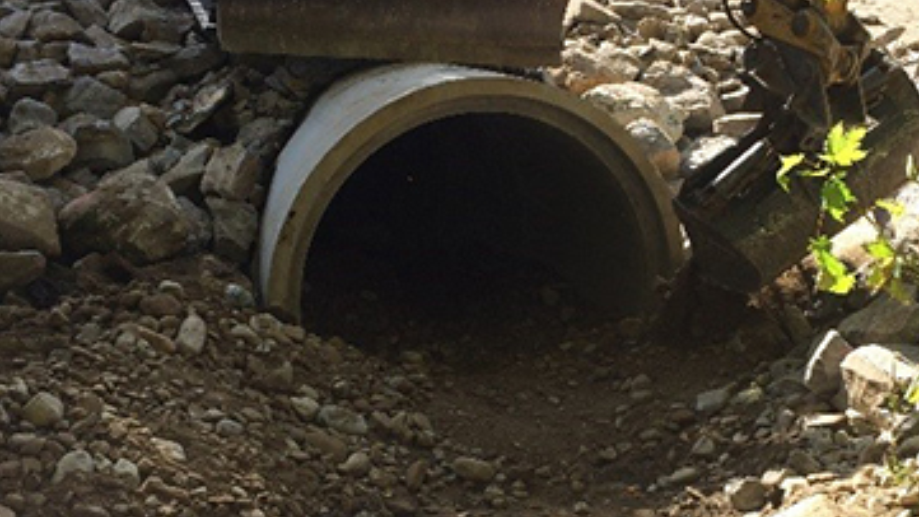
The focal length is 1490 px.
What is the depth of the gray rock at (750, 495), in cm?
451.2
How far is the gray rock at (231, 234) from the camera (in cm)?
605.9
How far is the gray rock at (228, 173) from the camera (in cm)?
627.0
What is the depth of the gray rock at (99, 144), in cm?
641.8
